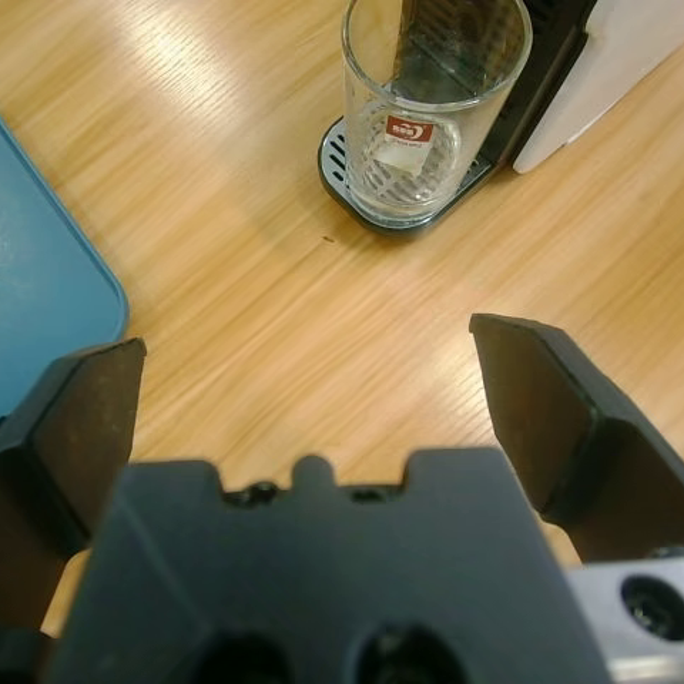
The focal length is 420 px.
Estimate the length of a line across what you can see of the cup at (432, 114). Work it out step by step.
Physical span ≈ 6.2 cm
Edge pixels: (345, 114), (496, 114)
Span in pixels = 496 - 345 = 151 px
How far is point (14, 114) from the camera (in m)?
0.295
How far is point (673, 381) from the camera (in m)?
0.236
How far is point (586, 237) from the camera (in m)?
0.255
